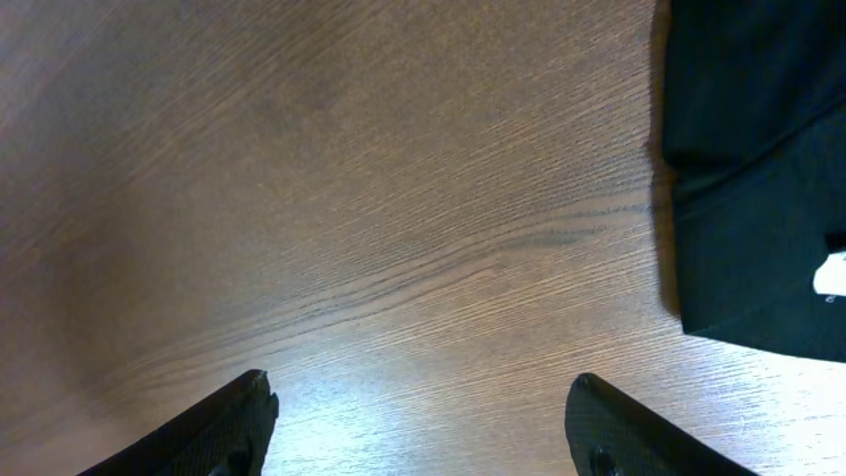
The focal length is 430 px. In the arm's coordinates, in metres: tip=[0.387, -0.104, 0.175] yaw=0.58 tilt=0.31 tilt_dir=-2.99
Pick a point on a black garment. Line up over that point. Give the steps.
Black garment: pixel (756, 52)
Where the gripper would land: (505, 209)
Error right in the picture ≈ 0.109 m
Error up in the picture ≈ 0.085 m
Picture right, in the arm's axes = (cos(yaw), sin(yaw)) = (cos(0.58), sin(0.58)) = (0.836, 0.548)
Picture up, in the arm's axes = (-sin(yaw), cos(yaw)) = (-0.548, 0.836)
Move = error right * picture right + error up * picture up = 0.109 * (0.836, 0.548) + 0.085 * (-0.548, 0.836) = (0.045, 0.131) m
Target = tip + move = (0.387, -0.104) + (0.045, 0.131) = (0.432, 0.027) m
Length of the move = sqrt(0.045^2 + 0.131^2) = 0.139 m
Lined up already (within 0.02 m)? 0.139 >= 0.02, so no
